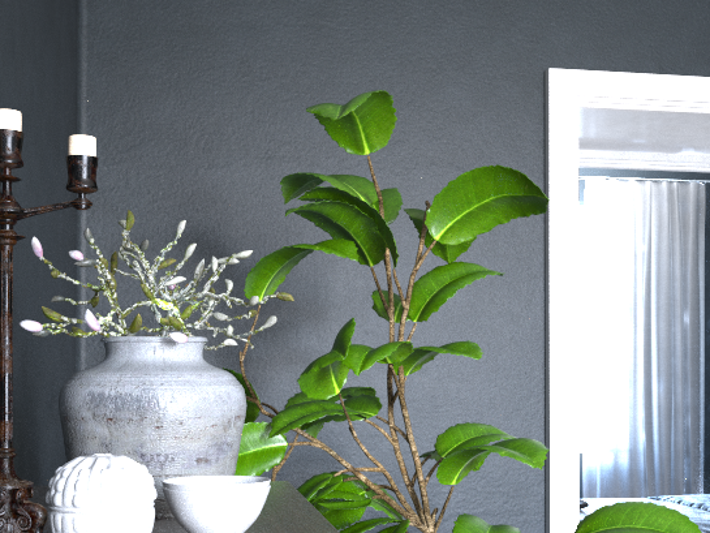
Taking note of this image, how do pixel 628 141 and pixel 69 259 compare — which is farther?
pixel 628 141

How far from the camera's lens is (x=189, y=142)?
11.0 feet

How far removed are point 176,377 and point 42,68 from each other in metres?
1.24

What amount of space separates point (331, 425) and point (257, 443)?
1.11 m

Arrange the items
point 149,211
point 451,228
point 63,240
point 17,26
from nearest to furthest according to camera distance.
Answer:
point 17,26, point 451,228, point 63,240, point 149,211

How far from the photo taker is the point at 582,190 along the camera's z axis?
8544mm

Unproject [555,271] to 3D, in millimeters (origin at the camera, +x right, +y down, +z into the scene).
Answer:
(601, 16, 3442)

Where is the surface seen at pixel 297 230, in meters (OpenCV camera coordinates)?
(-0.16, -0.10, 3.38)

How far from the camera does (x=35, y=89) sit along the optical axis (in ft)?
7.83

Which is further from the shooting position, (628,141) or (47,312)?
(628,141)

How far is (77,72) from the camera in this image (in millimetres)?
3313

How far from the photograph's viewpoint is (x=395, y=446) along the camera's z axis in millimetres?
2324

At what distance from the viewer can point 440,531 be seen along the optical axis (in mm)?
3356

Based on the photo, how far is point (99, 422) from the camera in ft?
4.76

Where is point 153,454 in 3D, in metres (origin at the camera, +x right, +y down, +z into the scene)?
(-0.25, 0.23, 1.45)

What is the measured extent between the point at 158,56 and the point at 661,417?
5.85 meters

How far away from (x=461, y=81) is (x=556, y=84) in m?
0.29

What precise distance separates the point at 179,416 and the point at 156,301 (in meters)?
0.18

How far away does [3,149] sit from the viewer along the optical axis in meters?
1.08

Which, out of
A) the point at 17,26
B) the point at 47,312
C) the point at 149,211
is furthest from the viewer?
the point at 149,211

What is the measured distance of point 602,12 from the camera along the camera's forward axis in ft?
11.7

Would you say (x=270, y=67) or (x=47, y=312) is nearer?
(x=47, y=312)

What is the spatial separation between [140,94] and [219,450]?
2036 mm
